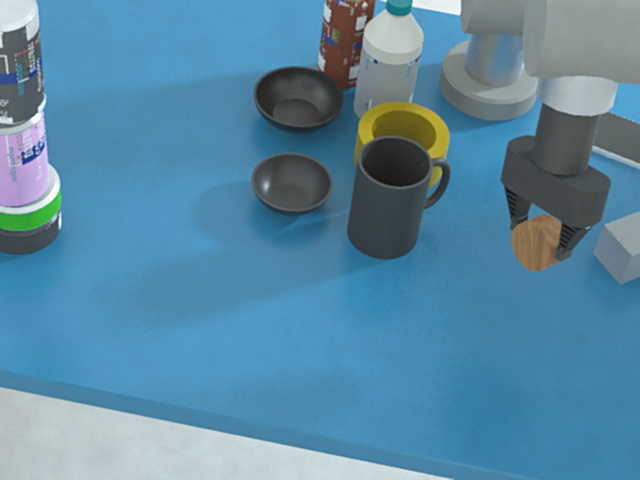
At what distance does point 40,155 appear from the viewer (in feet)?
4.313

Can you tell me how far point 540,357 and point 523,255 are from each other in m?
0.123

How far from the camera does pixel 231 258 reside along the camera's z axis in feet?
4.648

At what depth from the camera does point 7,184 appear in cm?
131.4

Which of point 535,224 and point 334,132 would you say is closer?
point 535,224

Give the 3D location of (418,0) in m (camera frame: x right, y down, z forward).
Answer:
(0.220, -0.535, 2.910)

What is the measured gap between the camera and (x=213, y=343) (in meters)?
1.337

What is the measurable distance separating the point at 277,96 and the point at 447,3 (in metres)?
1.412

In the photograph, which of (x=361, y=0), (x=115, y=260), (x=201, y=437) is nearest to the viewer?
(x=115, y=260)

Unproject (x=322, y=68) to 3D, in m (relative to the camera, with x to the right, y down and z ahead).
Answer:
(0.003, -0.211, 1.603)

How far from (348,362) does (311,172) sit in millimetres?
259

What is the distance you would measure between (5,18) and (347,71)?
0.516 metres

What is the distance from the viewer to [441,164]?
55.62 inches

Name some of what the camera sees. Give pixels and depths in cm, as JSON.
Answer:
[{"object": "cube", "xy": [621, 248], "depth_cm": 141.8}]

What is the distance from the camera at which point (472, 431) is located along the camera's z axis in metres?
1.293

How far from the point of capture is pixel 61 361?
130.5cm

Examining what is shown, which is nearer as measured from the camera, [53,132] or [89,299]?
[89,299]

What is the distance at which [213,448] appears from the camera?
6.818 feet
